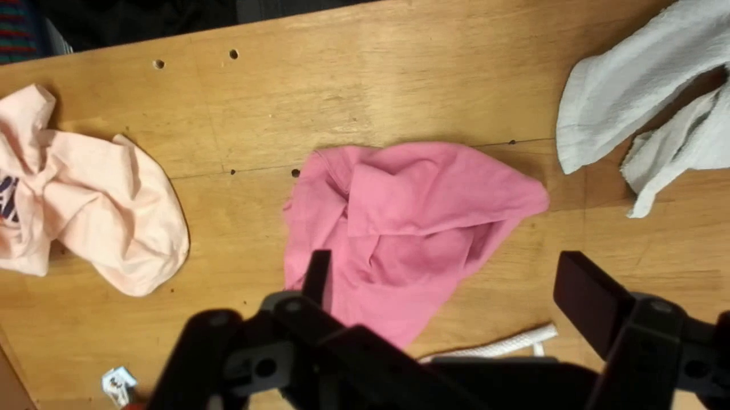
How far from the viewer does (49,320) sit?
1.824 feet

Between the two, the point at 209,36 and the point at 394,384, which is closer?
the point at 394,384

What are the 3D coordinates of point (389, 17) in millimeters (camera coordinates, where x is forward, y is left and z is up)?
(381, -21, 173)

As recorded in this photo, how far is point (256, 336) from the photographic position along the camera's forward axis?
0.363 ft

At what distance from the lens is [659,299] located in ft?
0.390

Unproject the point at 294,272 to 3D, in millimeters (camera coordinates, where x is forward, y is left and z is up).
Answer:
(468, 81, -73)

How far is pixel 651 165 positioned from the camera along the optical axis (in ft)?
1.182

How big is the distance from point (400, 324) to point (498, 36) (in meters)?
0.302

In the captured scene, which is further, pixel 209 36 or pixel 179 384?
pixel 209 36

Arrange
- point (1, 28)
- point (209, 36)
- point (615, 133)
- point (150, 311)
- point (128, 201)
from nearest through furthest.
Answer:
point (615, 133), point (209, 36), point (128, 201), point (150, 311), point (1, 28)

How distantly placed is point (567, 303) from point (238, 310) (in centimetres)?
43.8

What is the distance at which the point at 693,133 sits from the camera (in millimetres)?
343

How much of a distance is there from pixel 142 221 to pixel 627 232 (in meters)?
0.512

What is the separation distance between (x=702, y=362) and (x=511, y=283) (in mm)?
350

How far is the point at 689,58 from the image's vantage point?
0.320 m

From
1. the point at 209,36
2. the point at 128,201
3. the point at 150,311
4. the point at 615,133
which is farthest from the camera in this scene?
the point at 150,311

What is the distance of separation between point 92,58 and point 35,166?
5.02 inches

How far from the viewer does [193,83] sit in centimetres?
42.6

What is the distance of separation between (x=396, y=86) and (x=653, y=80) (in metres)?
0.214

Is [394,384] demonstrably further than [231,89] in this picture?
No

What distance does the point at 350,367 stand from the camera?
0.279 feet

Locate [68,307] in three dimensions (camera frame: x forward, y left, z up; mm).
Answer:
(545, 388, -130)

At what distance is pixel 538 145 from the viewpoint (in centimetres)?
40.1
